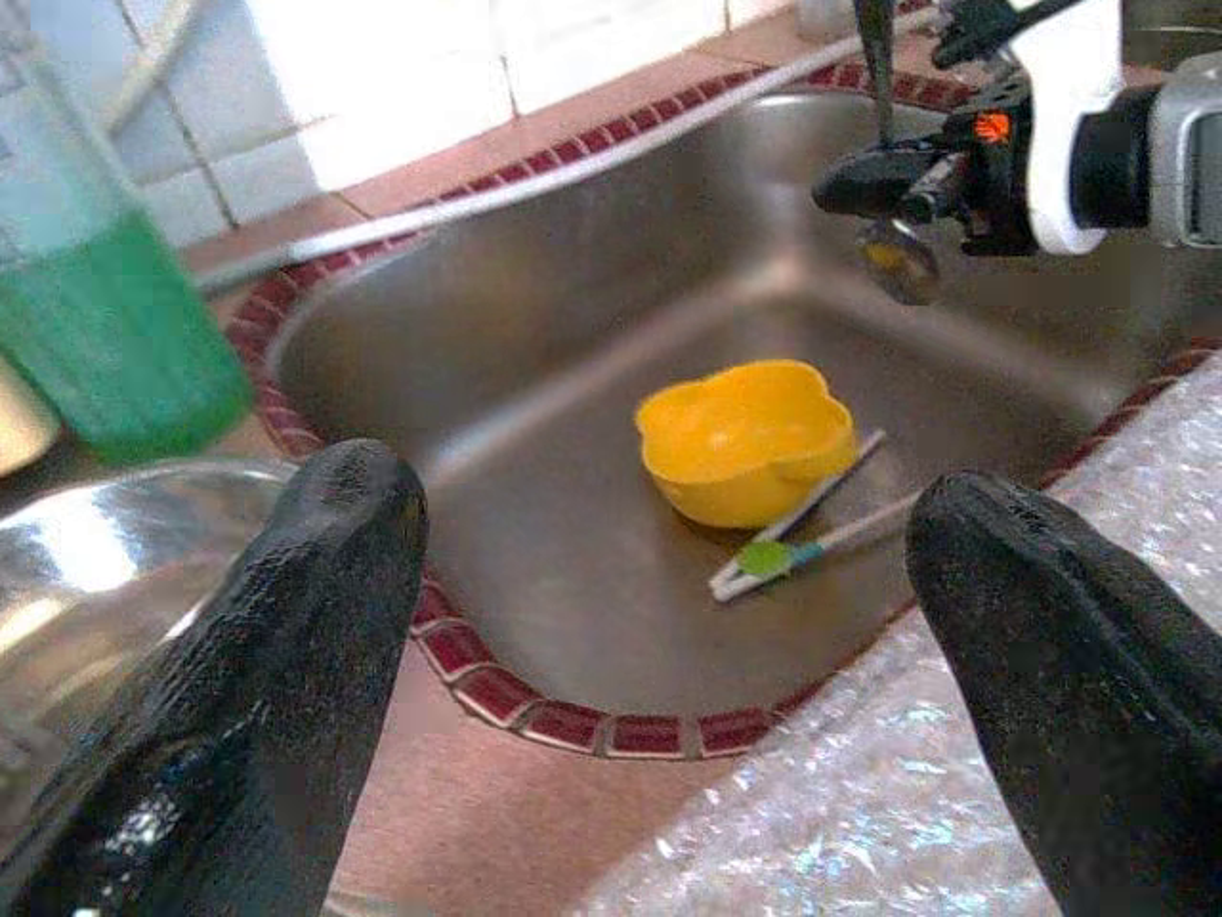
Q: I'd like to know the width of the bowl at (739, 440). In cm, please.
A: 10.8
